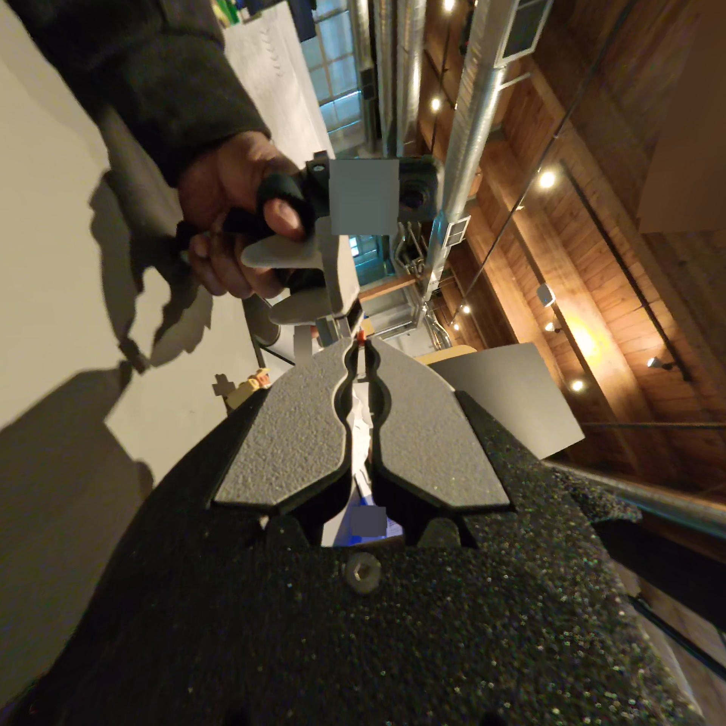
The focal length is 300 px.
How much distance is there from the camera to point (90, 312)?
0.436ft

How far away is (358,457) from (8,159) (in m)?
0.497

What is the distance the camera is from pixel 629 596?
4124 mm

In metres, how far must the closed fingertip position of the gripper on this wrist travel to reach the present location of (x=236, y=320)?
0.189

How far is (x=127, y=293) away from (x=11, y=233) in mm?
49

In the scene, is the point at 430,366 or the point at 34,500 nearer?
the point at 34,500

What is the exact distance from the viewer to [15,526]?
85 mm

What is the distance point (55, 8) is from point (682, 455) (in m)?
4.562

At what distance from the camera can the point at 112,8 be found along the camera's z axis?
0.158 metres

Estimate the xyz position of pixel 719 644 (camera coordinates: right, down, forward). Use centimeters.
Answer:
(368.8, 291.3, 315.2)

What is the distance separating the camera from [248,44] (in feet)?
0.908

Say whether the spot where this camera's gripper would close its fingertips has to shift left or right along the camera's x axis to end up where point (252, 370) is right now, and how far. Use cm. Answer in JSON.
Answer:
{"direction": "left", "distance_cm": 10.2}

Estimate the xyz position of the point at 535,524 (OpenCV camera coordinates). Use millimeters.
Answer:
(34, 32, 61)

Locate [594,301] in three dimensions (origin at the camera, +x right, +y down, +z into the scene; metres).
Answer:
(2.604, -0.691, 3.425)

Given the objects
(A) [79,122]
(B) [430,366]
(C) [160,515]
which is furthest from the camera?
(B) [430,366]

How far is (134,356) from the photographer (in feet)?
0.487

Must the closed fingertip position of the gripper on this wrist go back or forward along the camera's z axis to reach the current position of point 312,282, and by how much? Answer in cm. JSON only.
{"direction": "forward", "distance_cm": 6.9}

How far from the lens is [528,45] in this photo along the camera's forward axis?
2.333 m

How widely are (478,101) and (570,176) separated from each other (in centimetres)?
118.3

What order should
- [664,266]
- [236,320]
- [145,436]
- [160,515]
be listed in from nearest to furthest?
[160,515] < [145,436] < [236,320] < [664,266]

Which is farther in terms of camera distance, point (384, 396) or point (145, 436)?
point (145, 436)

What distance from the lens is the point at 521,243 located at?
372.9 cm

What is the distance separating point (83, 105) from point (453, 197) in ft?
15.214

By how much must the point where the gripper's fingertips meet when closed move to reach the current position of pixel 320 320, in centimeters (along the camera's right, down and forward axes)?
(-2.1, -1.2, 0.9)

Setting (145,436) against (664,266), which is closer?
(145,436)

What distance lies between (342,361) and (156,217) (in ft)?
0.652

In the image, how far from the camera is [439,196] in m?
0.235
